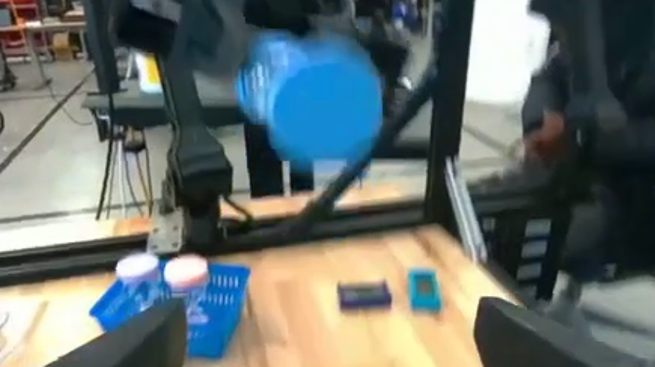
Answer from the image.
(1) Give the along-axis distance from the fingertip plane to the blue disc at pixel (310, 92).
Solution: About 92 millimetres.
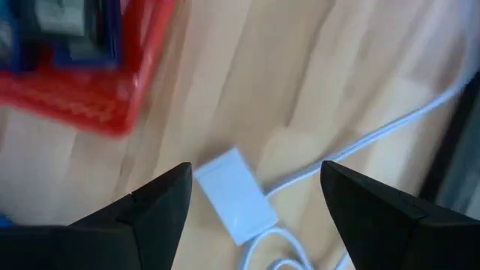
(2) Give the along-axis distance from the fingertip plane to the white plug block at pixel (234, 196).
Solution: About 54 millimetres.
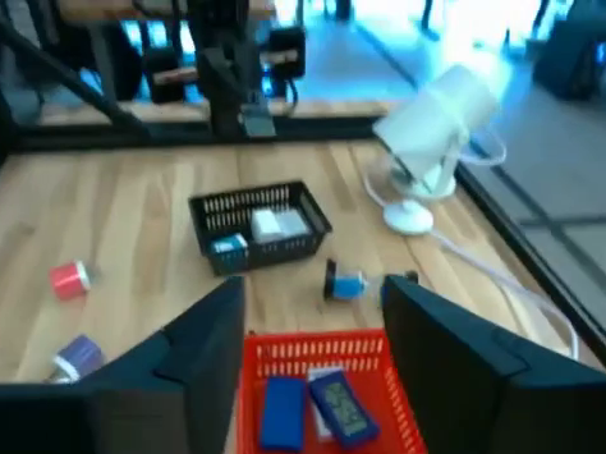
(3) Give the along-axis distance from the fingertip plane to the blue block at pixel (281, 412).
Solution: About 181 millimetres.
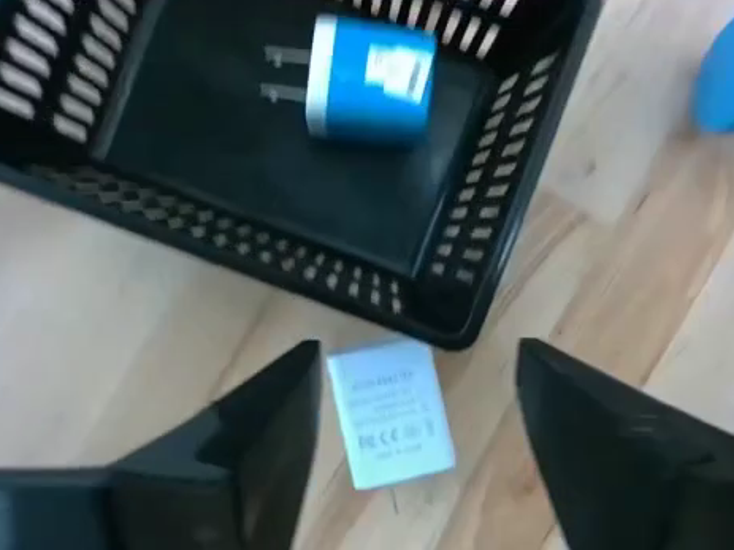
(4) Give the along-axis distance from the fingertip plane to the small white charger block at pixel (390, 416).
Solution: About 47 millimetres.
